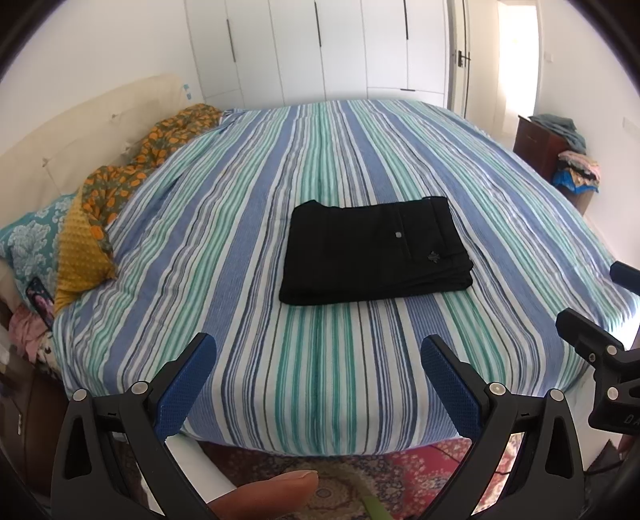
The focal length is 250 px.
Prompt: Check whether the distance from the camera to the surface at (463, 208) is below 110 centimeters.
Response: Yep

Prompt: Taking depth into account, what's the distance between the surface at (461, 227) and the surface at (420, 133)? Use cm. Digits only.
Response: 63.4

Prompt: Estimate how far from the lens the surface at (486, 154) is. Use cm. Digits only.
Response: 72.4

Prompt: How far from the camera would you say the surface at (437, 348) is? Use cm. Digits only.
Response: 9.6

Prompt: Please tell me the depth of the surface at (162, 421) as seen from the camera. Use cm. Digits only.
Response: 5.8

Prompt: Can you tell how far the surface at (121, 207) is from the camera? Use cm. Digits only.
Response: 57.8

